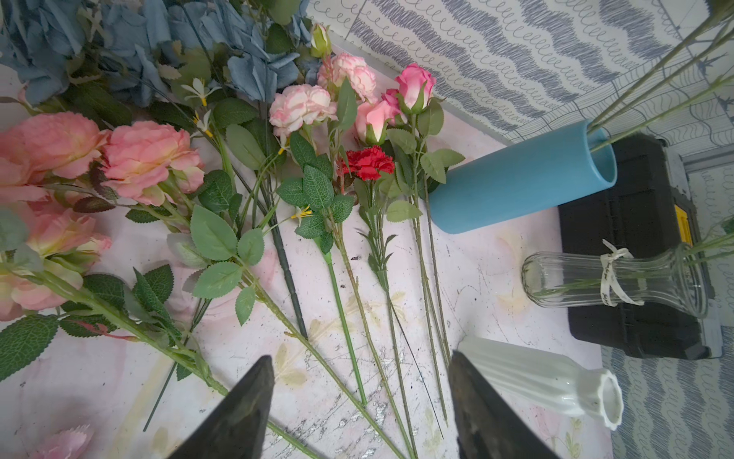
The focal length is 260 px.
<question>Suppose a toy car drives from the matte blue cylindrical vase at pixel column 546, row 171 straight to the photo's right side. Does it have to cross the middle of the photo?</question>
<answer>no</answer>
<question>If this shot were printed on clear film and looked at from the front, would the small white ribbed vase at pixel column 528, row 371 appear on the right or left of the red carnation?</question>
<answer>right</answer>
<question>If you reflected this image in a mirror held along its bottom edge, would the reflection show the matte blue cylindrical vase at pixel column 546, row 171 to the right or left of the red carnation?</question>
<answer>right</answer>
